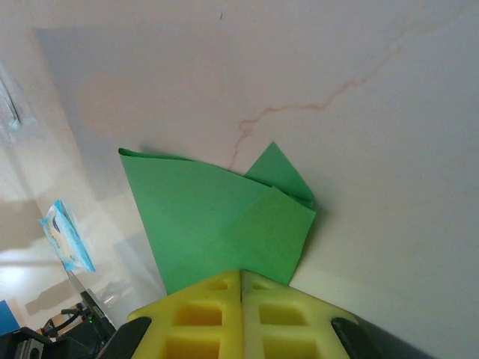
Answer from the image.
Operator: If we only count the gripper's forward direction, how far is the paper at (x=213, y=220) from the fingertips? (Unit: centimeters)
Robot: 0.7 cm more.
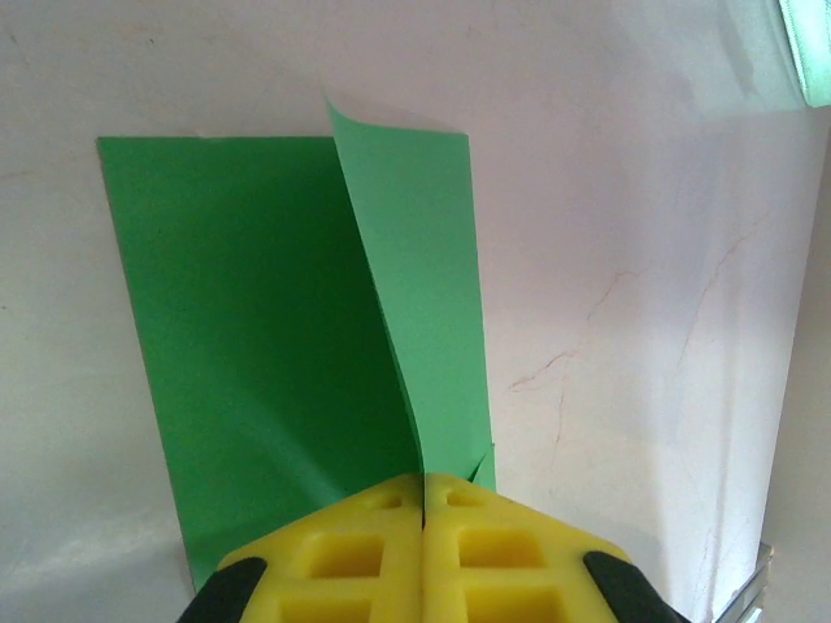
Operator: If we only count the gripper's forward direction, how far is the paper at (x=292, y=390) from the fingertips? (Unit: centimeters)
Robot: 3.0 cm more.
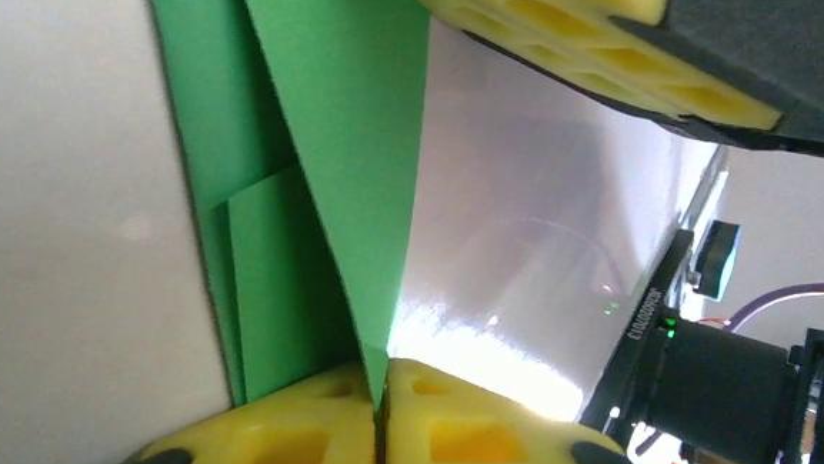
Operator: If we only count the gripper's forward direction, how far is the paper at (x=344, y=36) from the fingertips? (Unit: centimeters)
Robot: 0.5 cm more.
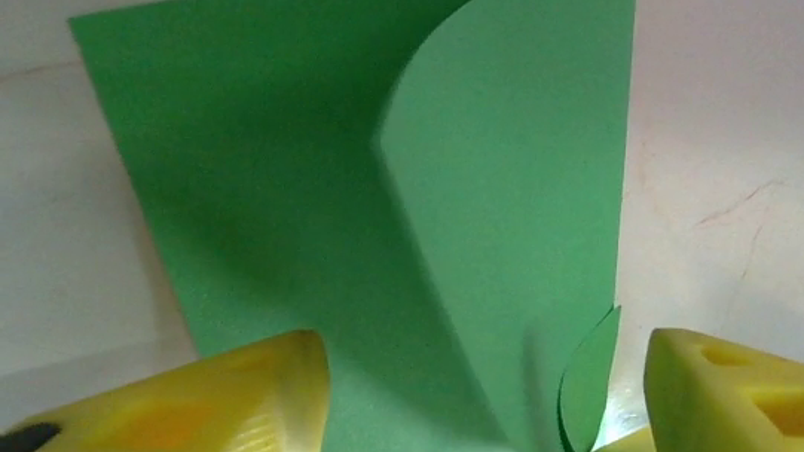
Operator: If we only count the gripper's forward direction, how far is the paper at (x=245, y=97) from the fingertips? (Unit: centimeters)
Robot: 1.3 cm more.
